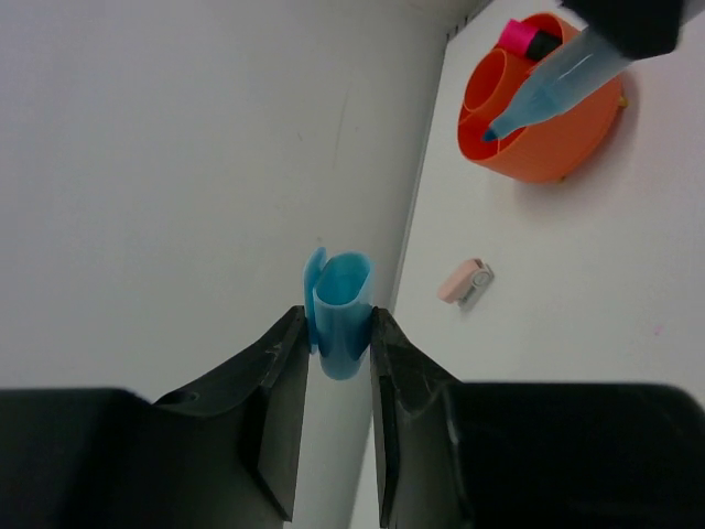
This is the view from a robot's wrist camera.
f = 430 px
farther item, the spot at pixel x=551, y=57 vs the spot at pixel x=332, y=503	spot at pixel x=332, y=503
depth of the spot at pixel x=14, y=281 (cm)	59.0
how much farther the spot at pixel x=89, y=313 is than the spot at pixel x=592, y=292 (cm)	24.2
point-to-point distance the spot at pixel x=89, y=313–the spot at pixel x=662, y=351 (cm)	68.7
